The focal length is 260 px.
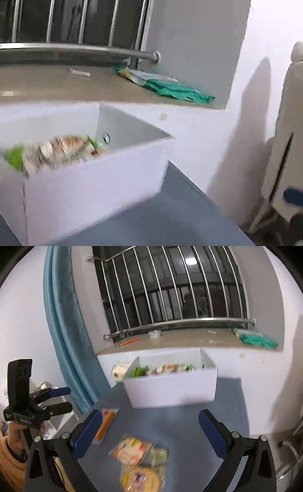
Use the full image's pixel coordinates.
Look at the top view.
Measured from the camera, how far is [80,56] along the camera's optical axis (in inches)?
42.80

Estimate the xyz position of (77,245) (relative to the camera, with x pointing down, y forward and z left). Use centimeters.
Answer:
(16.7, 31.3, 9.9)

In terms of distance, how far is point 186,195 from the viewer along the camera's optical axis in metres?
0.516

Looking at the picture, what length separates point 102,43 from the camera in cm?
104.8

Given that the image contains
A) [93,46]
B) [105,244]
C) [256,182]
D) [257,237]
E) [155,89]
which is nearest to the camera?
[105,244]

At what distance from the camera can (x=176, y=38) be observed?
3.511 feet

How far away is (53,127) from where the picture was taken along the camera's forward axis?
0.485m

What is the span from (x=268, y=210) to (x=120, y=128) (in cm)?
132.1

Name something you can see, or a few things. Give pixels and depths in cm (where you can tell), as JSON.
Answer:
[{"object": "white box", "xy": [83, 189], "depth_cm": 31.8}, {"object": "stone window sill", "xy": [16, 89]}]

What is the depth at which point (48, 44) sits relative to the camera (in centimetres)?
87.4

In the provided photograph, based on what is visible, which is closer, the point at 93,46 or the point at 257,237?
the point at 93,46

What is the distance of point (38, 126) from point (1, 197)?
0.184 m

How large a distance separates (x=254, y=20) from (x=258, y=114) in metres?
0.393

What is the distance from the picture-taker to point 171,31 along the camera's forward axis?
109.0cm

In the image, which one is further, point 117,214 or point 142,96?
point 142,96

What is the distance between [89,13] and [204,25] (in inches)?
17.62

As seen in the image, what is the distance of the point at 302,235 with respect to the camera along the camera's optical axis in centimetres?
14.6

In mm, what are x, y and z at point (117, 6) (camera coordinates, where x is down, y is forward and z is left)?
(-490, 983, 109)
